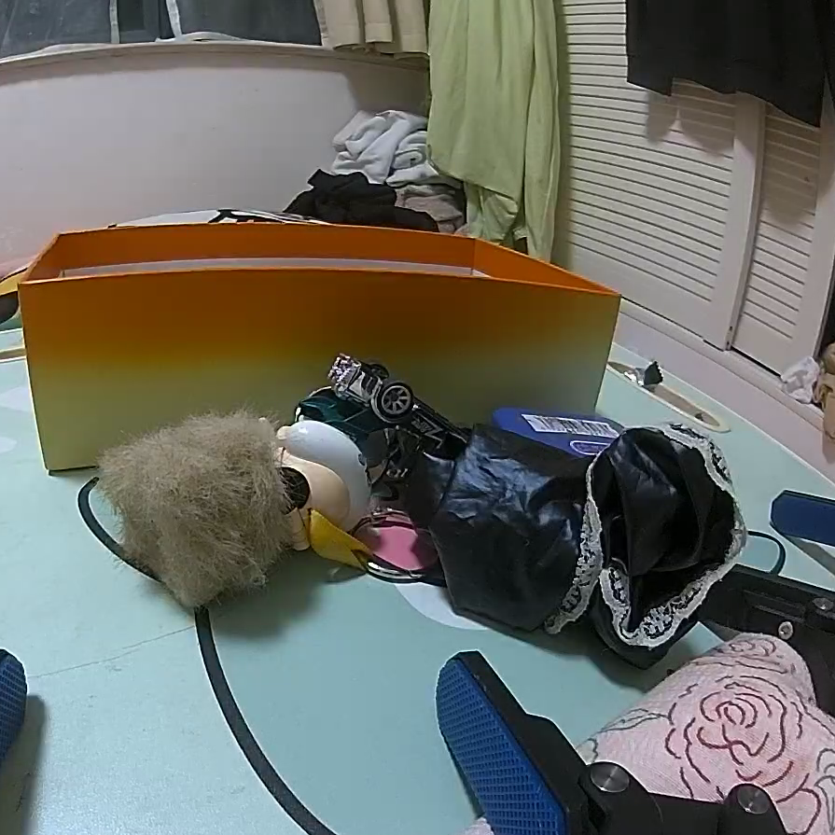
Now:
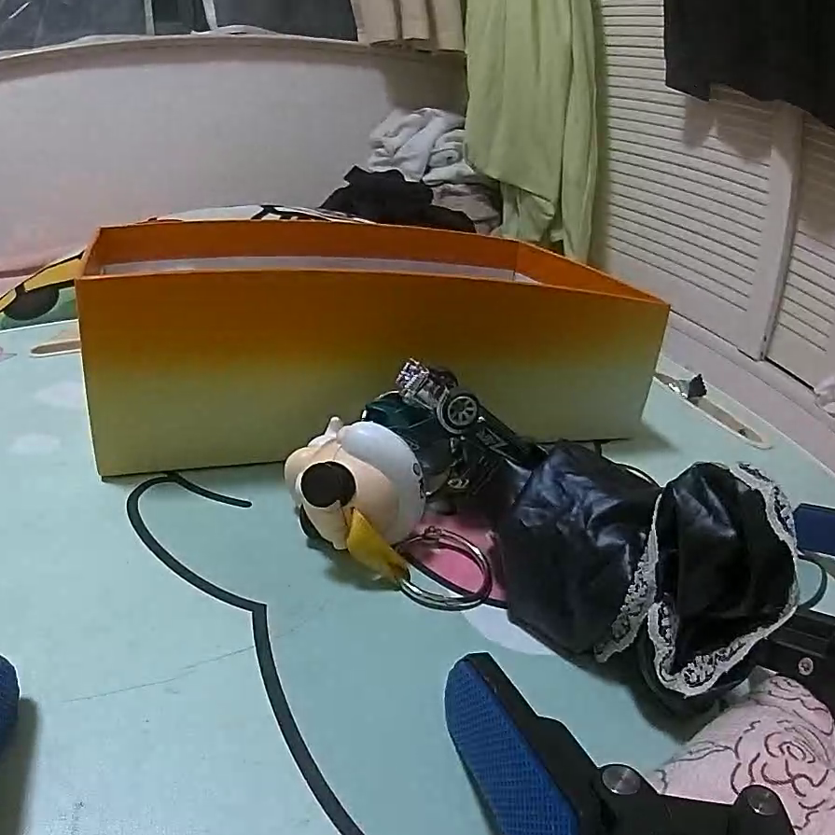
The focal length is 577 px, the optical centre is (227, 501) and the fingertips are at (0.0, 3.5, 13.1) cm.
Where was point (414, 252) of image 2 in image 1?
[368, 251]
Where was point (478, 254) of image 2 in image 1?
[434, 251]
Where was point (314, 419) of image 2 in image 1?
[254, 415]
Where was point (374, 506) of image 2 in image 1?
[328, 502]
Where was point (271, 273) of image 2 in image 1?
[222, 274]
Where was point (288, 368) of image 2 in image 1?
[233, 365]
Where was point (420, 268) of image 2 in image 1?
[371, 265]
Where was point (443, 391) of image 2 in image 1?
[376, 382]
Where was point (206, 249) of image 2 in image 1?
[161, 252]
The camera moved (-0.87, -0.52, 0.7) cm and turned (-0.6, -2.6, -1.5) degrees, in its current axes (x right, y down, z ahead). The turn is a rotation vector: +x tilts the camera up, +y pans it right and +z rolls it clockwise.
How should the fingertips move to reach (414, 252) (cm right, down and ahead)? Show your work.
In image 1: (368, 251)
Lens distortion: too large to triangulate
Estimated depth ≈ 27.1 cm
Right of the camera ≈ 9.8 cm
Down from the camera ≈ -13.1 cm
From the fingertips = (right, down, depth) − fingertips = (9.8, -13.1, 27.1) − (0.0, 3.5, 13.1) = (9.8, -16.6, 14.0) cm
Between the fingers? no
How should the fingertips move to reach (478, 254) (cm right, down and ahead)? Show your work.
In image 1: (434, 251)
Lens distortion: too large to triangulate
Estimated depth ≈ 27.5 cm
Right of the camera ≈ 13.8 cm
Down from the camera ≈ -13.7 cm
From the fingertips = (right, down, depth) − fingertips = (13.8, -13.7, 27.5) − (0.0, 3.5, 13.1) = (13.8, -17.2, 14.4) cm
Between the fingers? no
